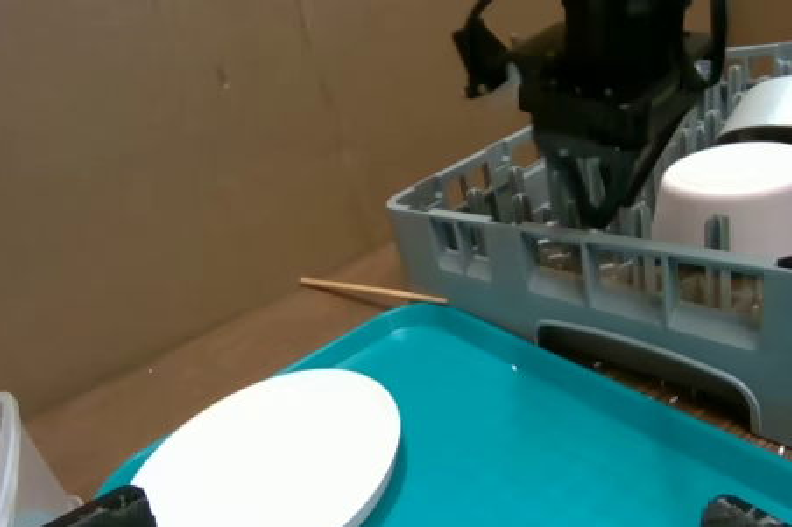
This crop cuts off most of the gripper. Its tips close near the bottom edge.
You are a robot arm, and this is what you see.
Looking at this photo, what's the depth of the grey rack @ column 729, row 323? Answer in a sentence.
=> The depth of the grey rack is 12.1 inches.
Suppose you drive the end effector forward by 6.2 inches. Would you still come up short of the white plate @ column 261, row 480? (Y/N)
=> Y
Need the left-right offset of the white plate wrt the fingertips. Answer in a sentence.
=> With respect to the gripper tips, the lateral displacement of the white plate is 4.2 inches left.
